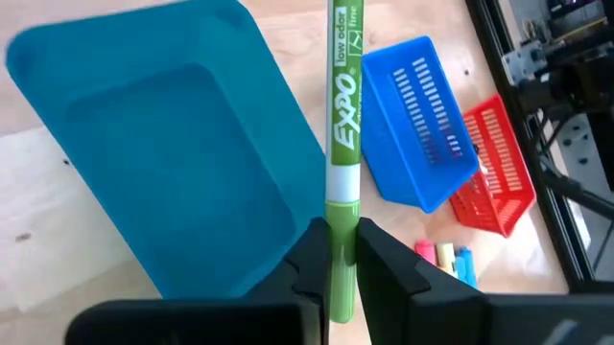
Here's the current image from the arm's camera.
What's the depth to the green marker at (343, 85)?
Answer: Looks like 3.6 inches.
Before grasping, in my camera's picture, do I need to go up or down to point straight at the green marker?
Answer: Should be up.
